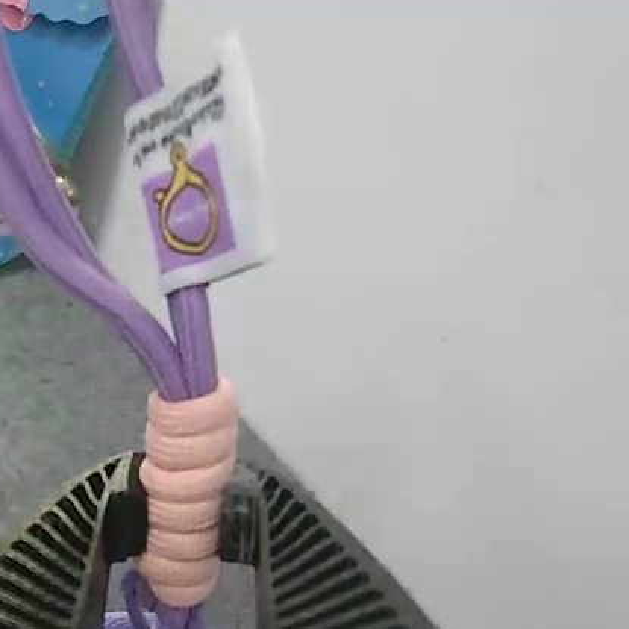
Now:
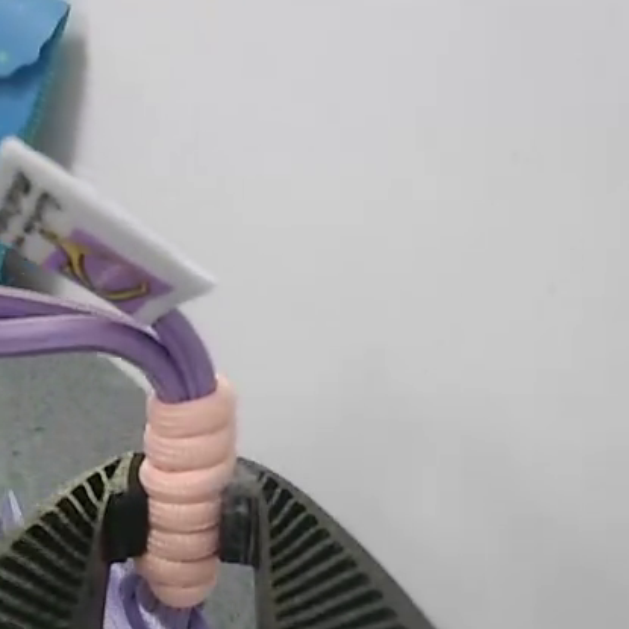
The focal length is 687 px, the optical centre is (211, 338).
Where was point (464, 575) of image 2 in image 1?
[440, 540]
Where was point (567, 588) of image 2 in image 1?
[533, 562]
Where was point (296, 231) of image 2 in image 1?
[332, 200]
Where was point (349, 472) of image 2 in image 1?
[346, 434]
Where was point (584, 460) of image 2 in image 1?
[568, 445]
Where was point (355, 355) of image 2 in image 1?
[369, 325]
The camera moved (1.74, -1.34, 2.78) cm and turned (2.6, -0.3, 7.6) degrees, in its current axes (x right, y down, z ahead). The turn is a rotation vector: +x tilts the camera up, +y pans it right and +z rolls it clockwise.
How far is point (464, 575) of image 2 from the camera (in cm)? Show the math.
Match in image 1: (440, 540)
Lens distortion: small
Without the rotation = (440, 540) rotated by (-2.6, 0.3, -7.6) degrees = (474, 542)
Disparity in y = 542 - 575 = -33 px
Pixels from centre = 542 - 338 = 204 px
Depth = (focal length × move down - pixels from centre × move ahead) / disparity = (687 × (-1.34) - 204 × 2.78) / (-33) = (-920.58 - 567.12) / (-33) = -1487.7 / (-33) = 45.1 cm
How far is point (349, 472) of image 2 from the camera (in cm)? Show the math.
Match in image 1: (346, 434)
Lens distortion: small
Without the rotation = (346, 434) rotated by (-2.6, 0.3, -7.6) degrees = (364, 447)
Disparity in y = 447 - 472 = -25 px
Pixels from centre = 447 - 338 = 109 px
Depth = (focal length × move down - pixels from centre × move ahead) / disparity = (687 × (-1.34) - 109 × 2.78) / (-25) = (-920.58 - 303.02) / (-25) = -1223.6 / (-25) = 48.9 cm
